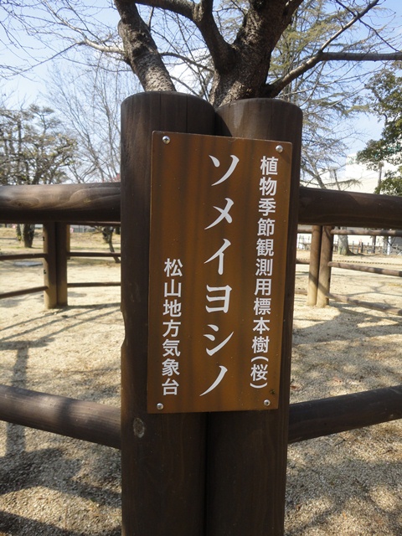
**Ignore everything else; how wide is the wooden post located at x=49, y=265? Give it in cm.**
13.7

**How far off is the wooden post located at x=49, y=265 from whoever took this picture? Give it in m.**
4.787

